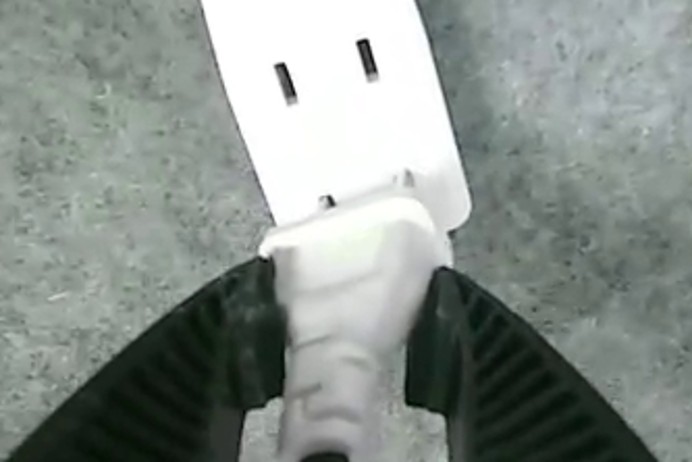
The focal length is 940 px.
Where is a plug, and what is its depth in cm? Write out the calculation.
Location: (346, 298)
Edges: (351, 202), (369, 420)
Size in pixels = √((369 - 351)² + (420 - 202)²) = 219 px
Physical size ≈ 2.9 cm
Depth = focal length × physical size / size in pixels = 940 × 2.9 / 219 = 12.4 cm
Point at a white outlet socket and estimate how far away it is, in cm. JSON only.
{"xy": [325, 75], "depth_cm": 13.7}
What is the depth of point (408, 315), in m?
0.126
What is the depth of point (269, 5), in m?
0.133
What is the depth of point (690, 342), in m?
0.176
